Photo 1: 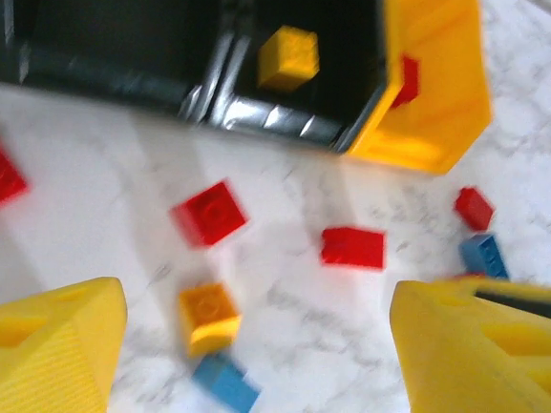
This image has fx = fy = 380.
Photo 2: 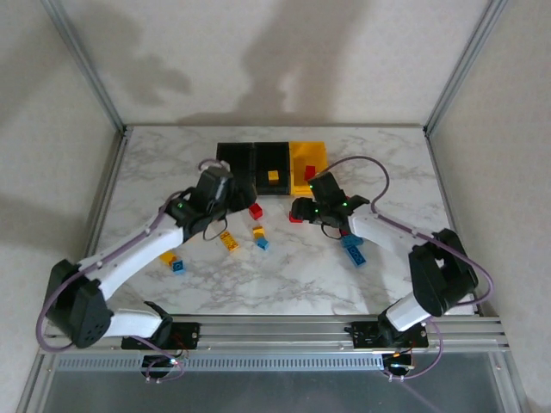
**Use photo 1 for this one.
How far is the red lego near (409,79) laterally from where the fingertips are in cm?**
It's 14.0 cm to the right.

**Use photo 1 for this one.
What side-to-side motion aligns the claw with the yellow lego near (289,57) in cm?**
Close to 2.0 cm to the right.

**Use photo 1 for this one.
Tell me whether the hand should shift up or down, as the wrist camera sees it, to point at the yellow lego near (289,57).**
Up, in its own frame.

